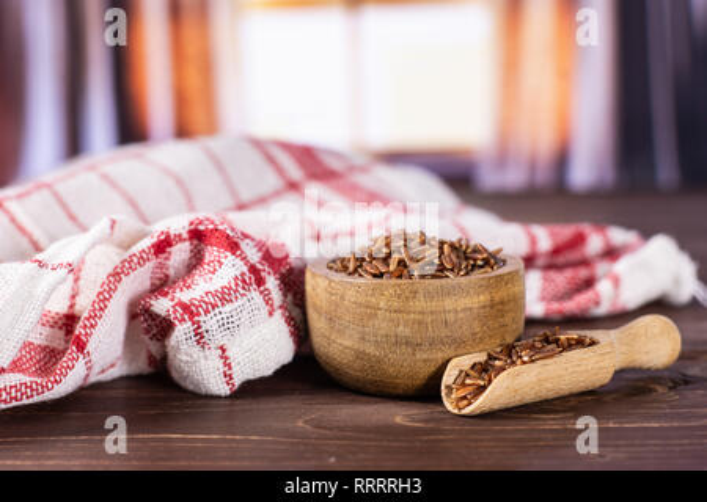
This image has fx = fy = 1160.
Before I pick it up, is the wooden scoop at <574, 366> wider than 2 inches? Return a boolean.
False
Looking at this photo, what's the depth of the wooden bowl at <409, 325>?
16.7 inches.
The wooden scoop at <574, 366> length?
3.6 inches.
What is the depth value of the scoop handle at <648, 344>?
18.1 inches.
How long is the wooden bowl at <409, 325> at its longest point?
3.1 inches.
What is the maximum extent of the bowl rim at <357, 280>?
3.3 inches.
